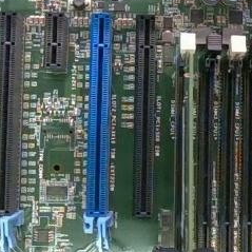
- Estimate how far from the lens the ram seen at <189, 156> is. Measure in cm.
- 19 centimeters
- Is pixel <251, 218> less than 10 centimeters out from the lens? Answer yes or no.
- no
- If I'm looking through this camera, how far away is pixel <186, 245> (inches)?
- 7 inches
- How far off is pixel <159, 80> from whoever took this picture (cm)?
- 20 centimeters
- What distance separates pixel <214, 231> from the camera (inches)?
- 8 inches
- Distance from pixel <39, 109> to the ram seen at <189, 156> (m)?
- 0.07 meters
